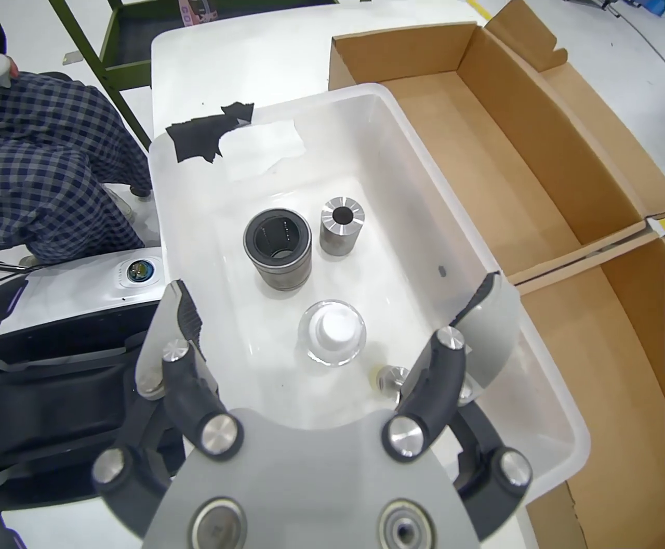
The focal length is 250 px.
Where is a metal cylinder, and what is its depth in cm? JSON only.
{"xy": [343, 216], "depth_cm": 21.9}
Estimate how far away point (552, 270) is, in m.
0.187
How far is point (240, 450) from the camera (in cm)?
5.5
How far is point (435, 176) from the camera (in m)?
0.176
